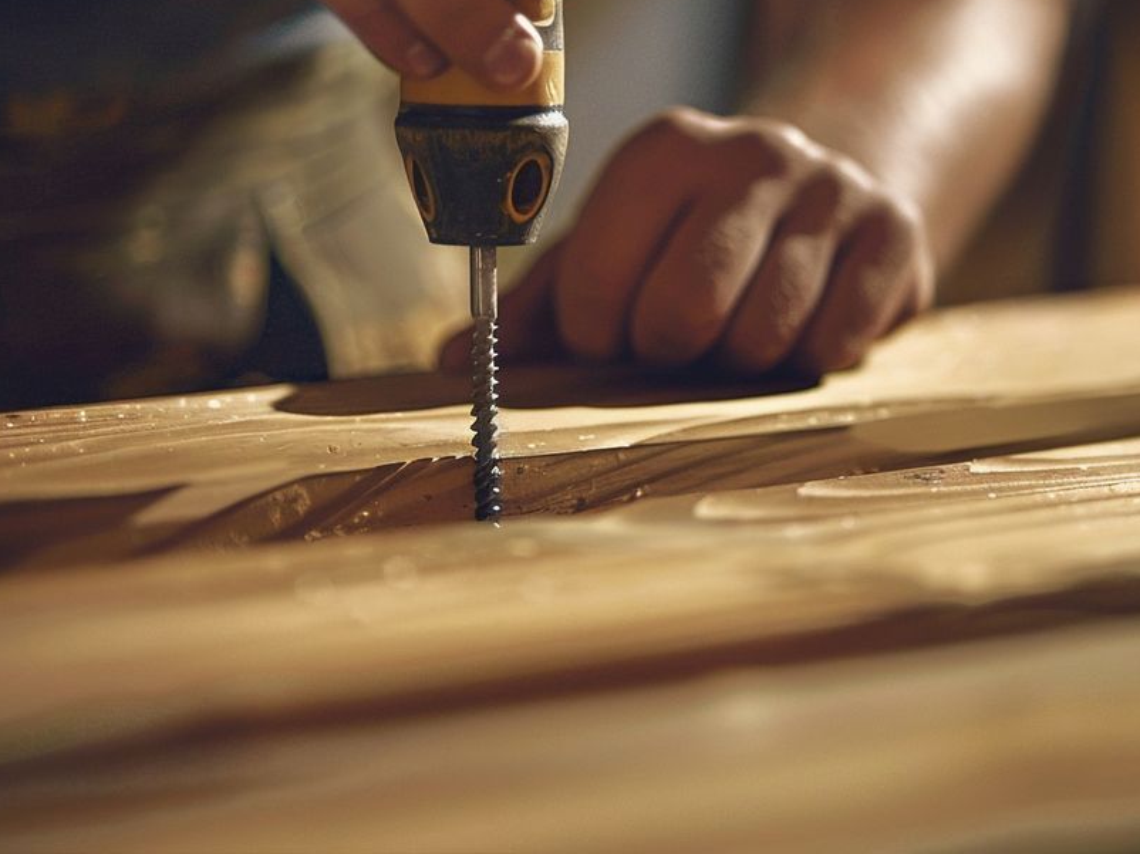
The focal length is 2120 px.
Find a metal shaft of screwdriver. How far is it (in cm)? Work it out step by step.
Location: (486, 382)
Endpoints: (482, 246), (492, 522)
Span in the image = √((492 - 482)² + (522 - 246)²) = 276 px
Real span ≈ 6.8 cm
Depth = focal length × real span / span in the image = 2120 × 6.8 / 276 = 52.2 cm
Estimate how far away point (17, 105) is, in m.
0.729
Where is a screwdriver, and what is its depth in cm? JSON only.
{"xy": [484, 186], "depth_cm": 50.0}
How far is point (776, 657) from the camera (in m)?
0.423
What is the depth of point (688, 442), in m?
0.545
